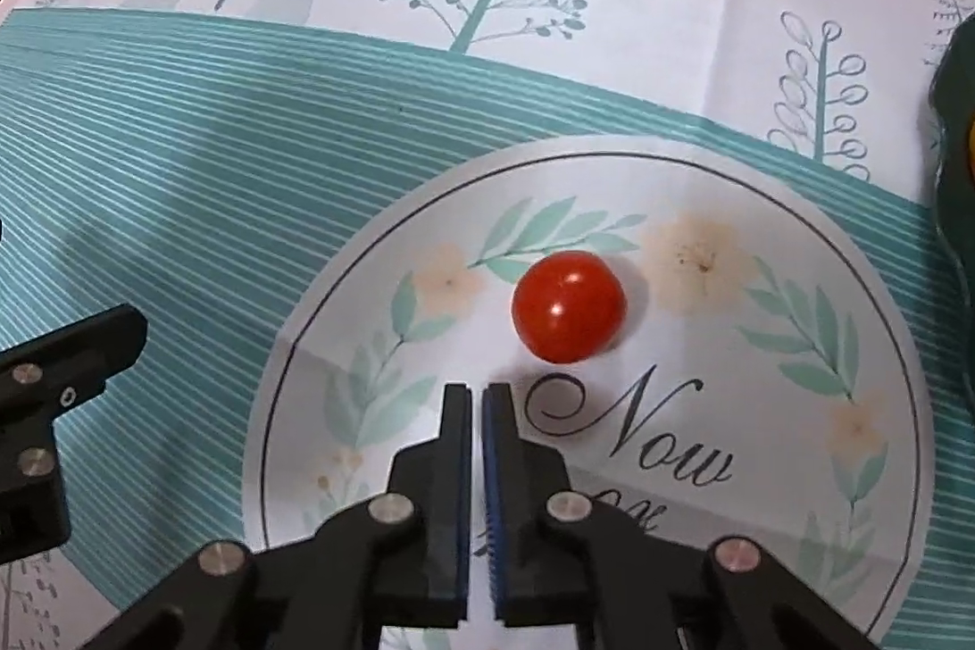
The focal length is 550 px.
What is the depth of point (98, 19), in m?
0.24
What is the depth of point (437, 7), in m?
0.19
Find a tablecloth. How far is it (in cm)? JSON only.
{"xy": [783, 535], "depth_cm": 11.3}
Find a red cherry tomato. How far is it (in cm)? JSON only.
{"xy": [568, 305], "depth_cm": 12.3}
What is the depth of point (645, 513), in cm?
12.2
